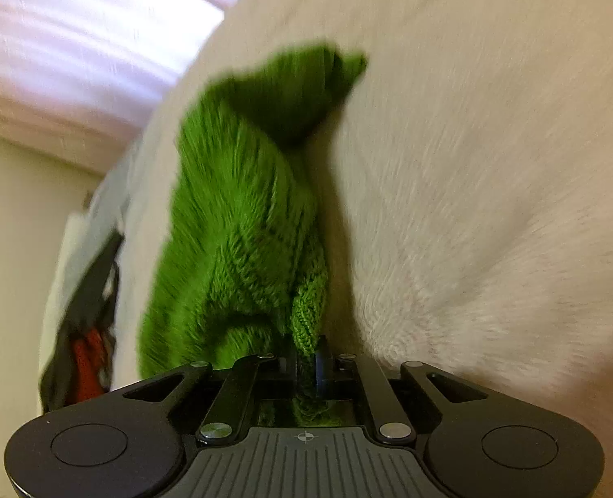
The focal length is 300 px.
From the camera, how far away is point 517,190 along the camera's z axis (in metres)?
0.14

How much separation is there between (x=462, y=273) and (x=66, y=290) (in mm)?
1227

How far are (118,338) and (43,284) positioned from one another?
1.12m

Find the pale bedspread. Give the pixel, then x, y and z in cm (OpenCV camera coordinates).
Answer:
(490,191), at (10.3, -3.4, 14.9)

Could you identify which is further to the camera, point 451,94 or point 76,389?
point 76,389

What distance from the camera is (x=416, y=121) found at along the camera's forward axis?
0.20m

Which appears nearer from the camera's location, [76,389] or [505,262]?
[505,262]

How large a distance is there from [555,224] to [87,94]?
72.35 inches

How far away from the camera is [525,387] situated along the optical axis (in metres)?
0.11

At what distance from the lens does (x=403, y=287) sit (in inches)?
6.78

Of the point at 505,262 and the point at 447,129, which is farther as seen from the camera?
the point at 447,129

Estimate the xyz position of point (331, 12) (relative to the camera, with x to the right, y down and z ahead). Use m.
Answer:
(0.036, -0.336, 0.339)

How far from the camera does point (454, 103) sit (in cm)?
18.0

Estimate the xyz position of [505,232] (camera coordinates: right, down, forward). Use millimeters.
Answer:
(104, -11, 137)

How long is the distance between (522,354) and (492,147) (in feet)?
0.39

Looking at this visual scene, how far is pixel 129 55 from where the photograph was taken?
1124mm

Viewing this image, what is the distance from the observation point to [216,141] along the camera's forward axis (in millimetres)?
195

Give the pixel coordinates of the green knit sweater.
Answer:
(241,216)

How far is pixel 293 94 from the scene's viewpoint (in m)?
0.23
